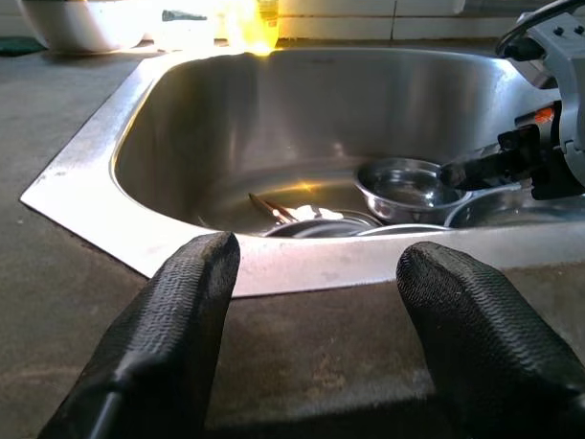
The photo places the spot at (404,216) at a depth of 50.9 centimeters.
Of the spot at (393,139) and the spot at (193,138), the camera is closer to the spot at (193,138).
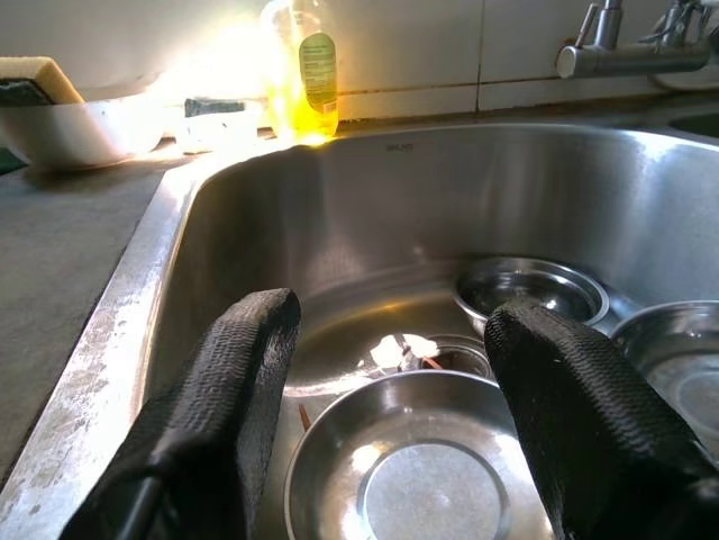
The photo places the spot at (607,344) at a depth of 7.4 centimeters.
Of the spot at (140,201) and the spot at (446,276), the camera is closer to the spot at (140,201).
